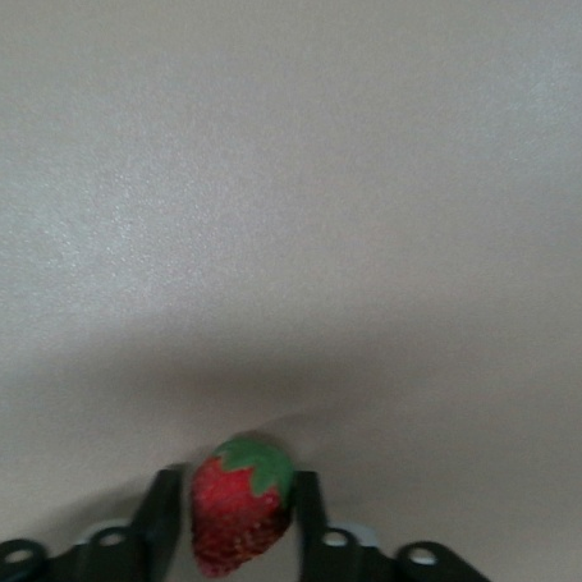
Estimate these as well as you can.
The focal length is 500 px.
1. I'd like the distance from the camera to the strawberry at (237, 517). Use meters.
0.135
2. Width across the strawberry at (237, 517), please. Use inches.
1.1
